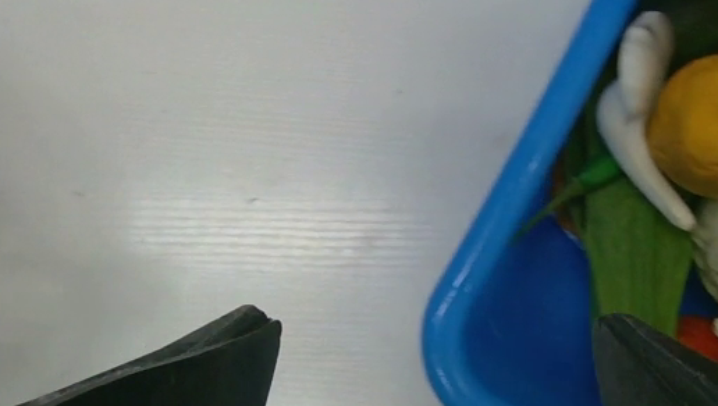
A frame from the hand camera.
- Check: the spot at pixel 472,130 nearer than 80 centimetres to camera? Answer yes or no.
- yes
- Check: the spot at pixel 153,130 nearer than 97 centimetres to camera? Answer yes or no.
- yes
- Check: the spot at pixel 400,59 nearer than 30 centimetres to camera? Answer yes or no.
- no
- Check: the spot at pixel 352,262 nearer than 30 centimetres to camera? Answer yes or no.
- no
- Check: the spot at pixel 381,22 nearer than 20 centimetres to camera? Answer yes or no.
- no
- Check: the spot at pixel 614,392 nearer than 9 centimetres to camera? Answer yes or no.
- no
